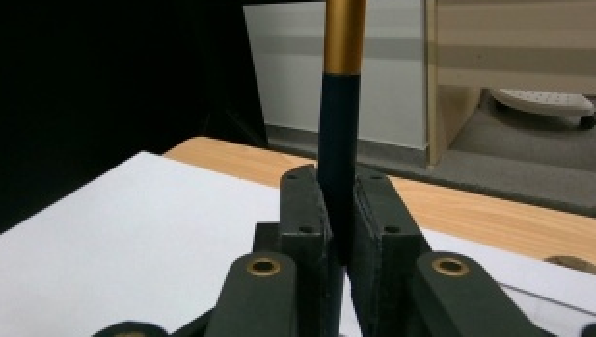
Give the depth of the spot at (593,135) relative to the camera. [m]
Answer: 1.499 metres
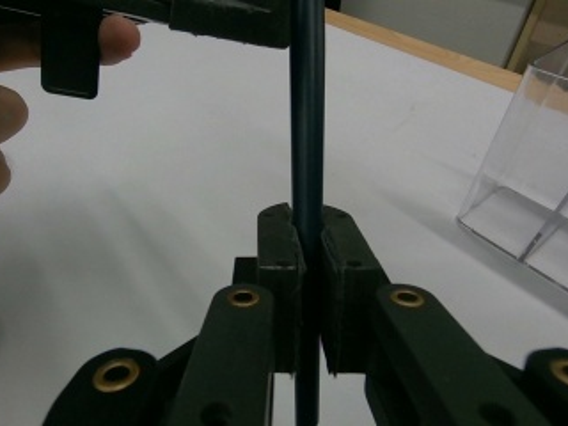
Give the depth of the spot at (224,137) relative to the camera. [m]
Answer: 0.307 metres
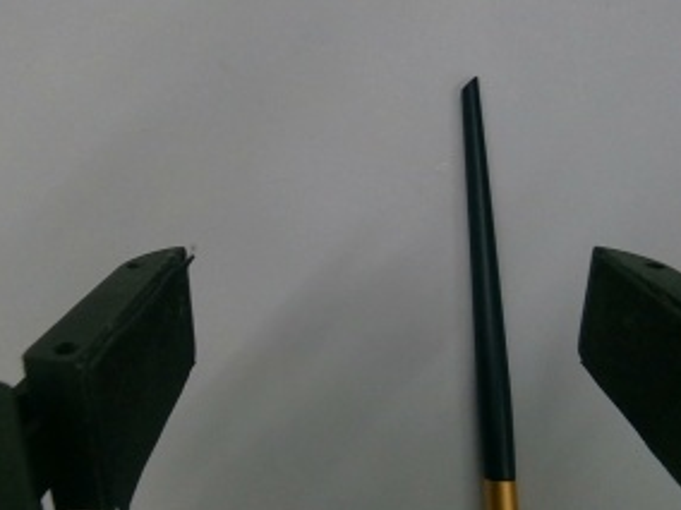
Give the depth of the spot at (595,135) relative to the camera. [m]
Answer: 0.145 metres
